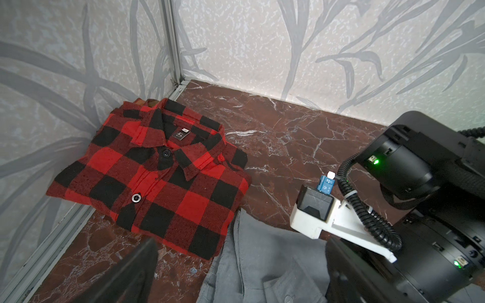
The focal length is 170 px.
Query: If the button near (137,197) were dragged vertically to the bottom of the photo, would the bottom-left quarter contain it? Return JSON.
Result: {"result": "yes"}
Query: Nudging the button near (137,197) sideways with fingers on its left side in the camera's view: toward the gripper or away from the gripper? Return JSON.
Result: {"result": "toward the gripper"}
